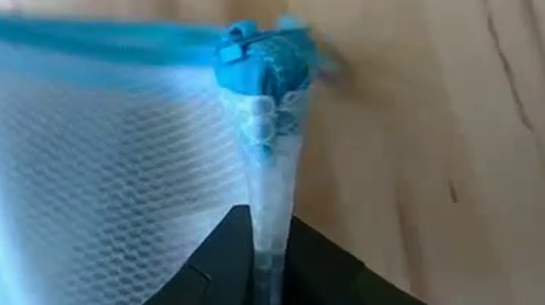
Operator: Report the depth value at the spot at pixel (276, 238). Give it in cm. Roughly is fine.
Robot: Depth: 9cm.
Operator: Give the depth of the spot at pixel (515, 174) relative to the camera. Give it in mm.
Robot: Roughly 153mm.
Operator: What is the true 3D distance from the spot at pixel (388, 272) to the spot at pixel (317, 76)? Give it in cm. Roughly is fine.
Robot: Around 8cm.
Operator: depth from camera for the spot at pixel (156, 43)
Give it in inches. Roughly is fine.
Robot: Roughly 8in from the viewpoint.
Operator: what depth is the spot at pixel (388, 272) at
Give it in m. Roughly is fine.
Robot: The spot at pixel (388, 272) sits about 0.17m away.
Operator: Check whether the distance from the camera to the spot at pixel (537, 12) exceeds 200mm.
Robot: no
